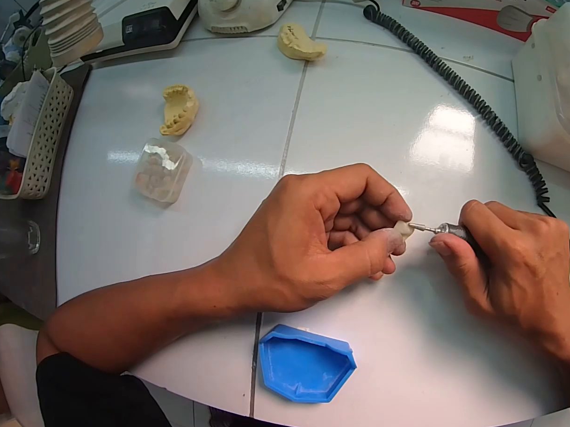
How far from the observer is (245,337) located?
243 millimetres

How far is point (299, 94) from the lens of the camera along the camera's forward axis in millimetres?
265

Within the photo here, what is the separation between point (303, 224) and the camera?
0.168m

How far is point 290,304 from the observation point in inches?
6.97

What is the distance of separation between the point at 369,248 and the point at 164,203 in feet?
0.642

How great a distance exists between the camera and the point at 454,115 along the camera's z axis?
0.236 meters

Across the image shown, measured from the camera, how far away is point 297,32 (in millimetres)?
265

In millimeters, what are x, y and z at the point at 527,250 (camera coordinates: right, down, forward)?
(157, 25, 138)

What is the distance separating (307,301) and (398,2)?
0.351 meters

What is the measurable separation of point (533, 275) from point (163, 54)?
0.432 m

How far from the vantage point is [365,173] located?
0.592 feet

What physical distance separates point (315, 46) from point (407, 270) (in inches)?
8.93

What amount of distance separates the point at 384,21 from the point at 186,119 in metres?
0.235

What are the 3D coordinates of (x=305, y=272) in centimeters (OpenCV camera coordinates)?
(1.2, 3.5, 17.0)

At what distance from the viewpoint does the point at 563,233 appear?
0.464 ft

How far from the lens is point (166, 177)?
0.875 feet

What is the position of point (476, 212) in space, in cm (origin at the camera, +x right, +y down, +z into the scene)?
(13.7, -0.1, 17.4)

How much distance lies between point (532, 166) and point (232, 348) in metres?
0.344
